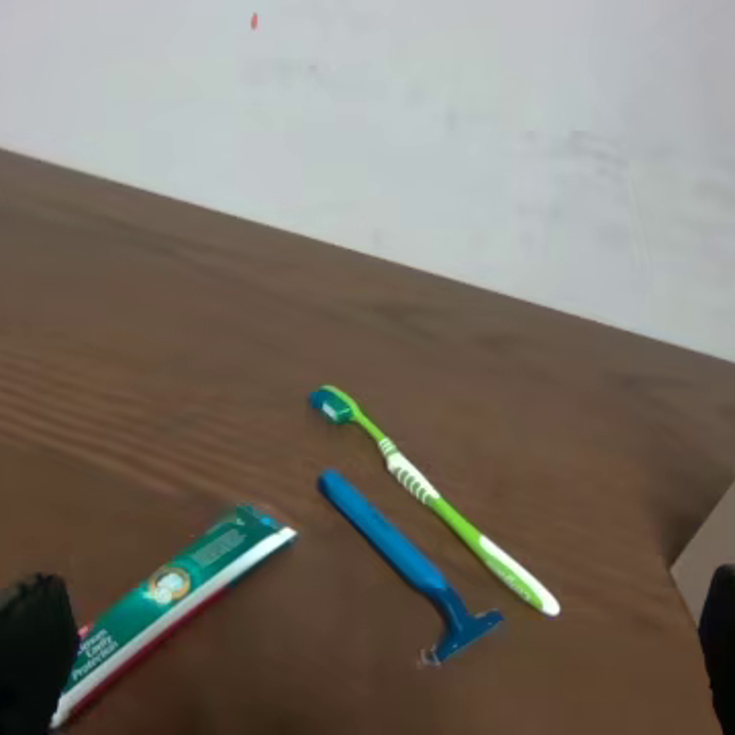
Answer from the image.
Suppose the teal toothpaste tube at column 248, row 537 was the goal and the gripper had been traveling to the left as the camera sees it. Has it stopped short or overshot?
Stopped short.
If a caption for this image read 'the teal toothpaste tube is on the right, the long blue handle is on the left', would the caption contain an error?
Yes.
